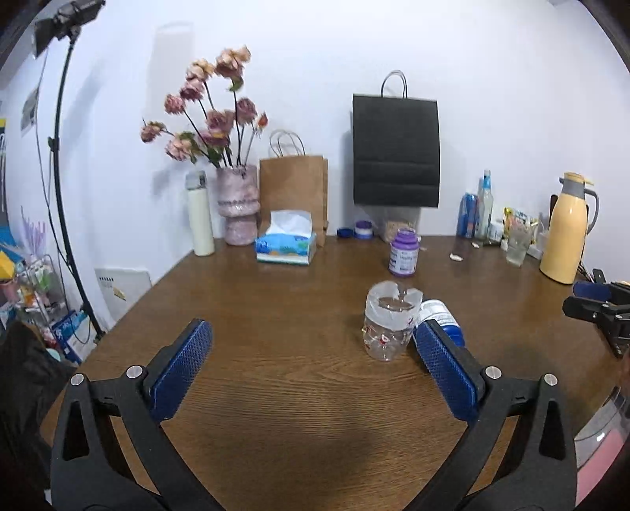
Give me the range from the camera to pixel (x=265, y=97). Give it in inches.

About 25.8 inches.

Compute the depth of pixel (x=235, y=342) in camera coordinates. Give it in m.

I'd estimate 0.323 metres.

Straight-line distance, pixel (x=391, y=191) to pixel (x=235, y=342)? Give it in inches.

Just about 21.6 inches.

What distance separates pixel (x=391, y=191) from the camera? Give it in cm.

64.2 centimetres, roughly.

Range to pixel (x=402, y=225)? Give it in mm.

Around 707 millimetres.

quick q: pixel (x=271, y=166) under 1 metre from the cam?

yes

